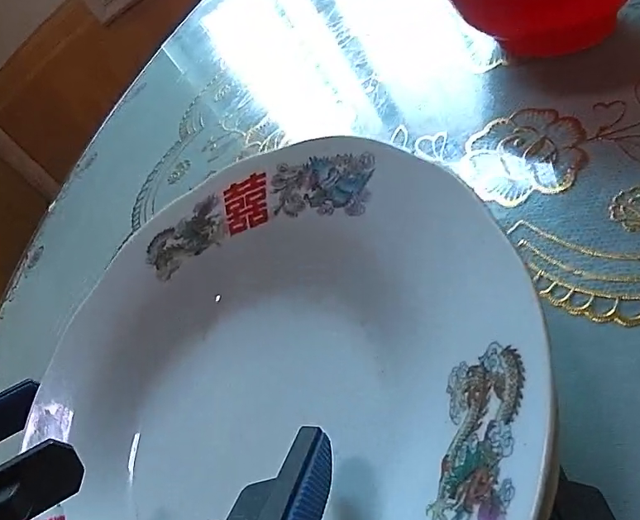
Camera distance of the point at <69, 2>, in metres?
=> It's about 1.589 m away.
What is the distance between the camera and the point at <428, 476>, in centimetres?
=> Around 10.3 cm.
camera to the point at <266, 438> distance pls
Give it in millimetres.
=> Maybe 154 mm.
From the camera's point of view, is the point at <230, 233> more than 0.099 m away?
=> yes
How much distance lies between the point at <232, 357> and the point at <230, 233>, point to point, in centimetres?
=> It's about 4.6 cm.
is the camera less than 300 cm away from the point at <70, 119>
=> yes
